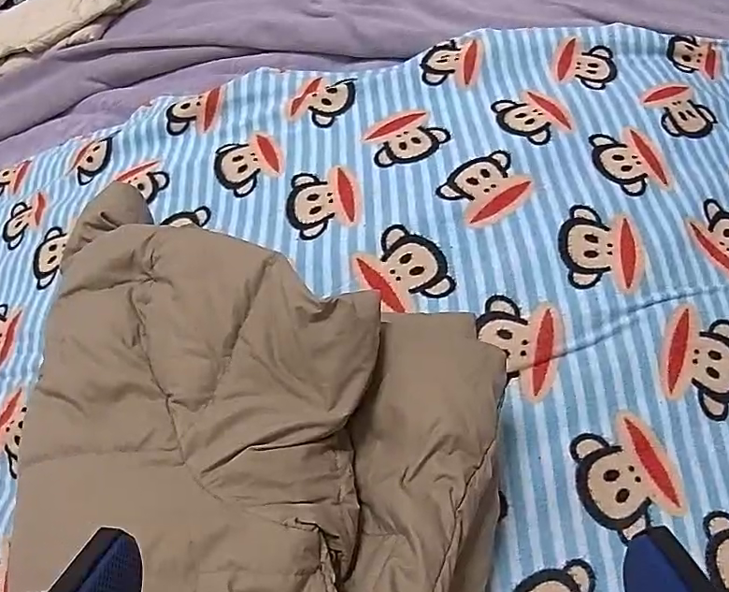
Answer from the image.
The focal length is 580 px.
1. Need depth of point (159, 477) from the camera.
1. 0.087 m
2. 0.154 m
3. 0.271 m
3
2. For my depth test, please say which of point (693, 528) and point (435, 196) is the farther object.
1. point (435, 196)
2. point (693, 528)
1
3. Camera distance of point (73, 57)?
1. 0.744 m
2. 1.269 m
3. 2.165 m
1
4. Distance of point (370, 390) from the lens?
1. 0.555 m
2. 0.100 m
3. 0.177 m
4. 0.313 m
4
5. Please tell me the depth of point (298, 209) as seen from the camera.
1. 0.526 m
2. 1.129 m
1
6. Is point (149, 440) out past 0.41 m from the camera?
1. Yes
2. No
2
